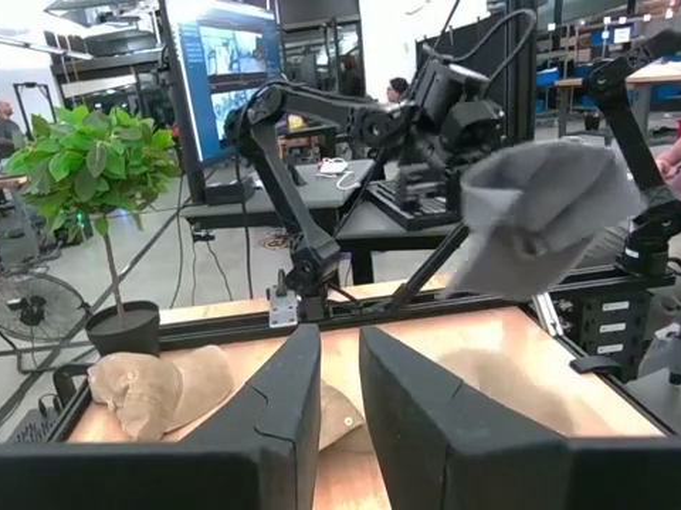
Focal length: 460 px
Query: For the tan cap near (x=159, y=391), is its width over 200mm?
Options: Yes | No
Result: No
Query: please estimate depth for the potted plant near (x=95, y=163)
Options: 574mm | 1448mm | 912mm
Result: 574mm
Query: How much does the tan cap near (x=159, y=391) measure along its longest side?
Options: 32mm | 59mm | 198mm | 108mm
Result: 198mm
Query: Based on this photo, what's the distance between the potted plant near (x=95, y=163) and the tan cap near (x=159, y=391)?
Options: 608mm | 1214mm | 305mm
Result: 305mm
